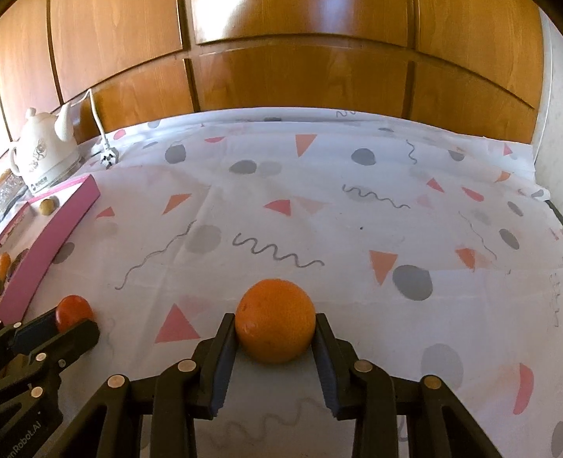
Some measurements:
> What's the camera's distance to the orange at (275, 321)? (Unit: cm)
9.3
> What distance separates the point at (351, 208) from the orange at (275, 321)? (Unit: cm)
13.7
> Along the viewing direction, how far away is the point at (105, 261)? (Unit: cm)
15.7
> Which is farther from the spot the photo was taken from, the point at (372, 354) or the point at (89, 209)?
point at (89, 209)
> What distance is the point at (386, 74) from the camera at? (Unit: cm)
32.6
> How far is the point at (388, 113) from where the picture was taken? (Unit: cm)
37.2
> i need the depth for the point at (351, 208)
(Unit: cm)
20.1
